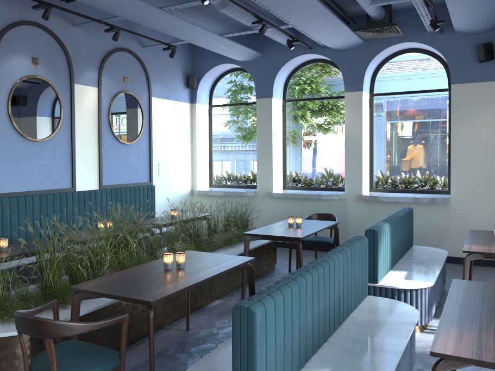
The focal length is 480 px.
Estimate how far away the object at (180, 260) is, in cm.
379.3
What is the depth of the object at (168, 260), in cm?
376.3
